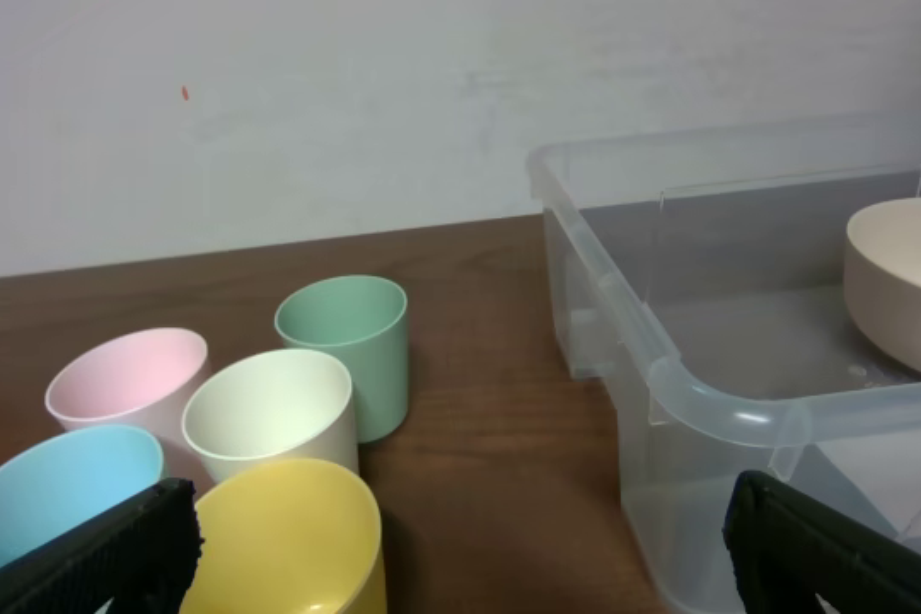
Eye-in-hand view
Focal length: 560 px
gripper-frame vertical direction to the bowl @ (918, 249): down
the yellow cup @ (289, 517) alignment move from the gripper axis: left 0.066 meters, down 0.105 meters
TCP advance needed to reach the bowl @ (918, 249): 0.267 meters
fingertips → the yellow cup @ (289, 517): 0.156 meters
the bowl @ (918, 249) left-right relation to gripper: right
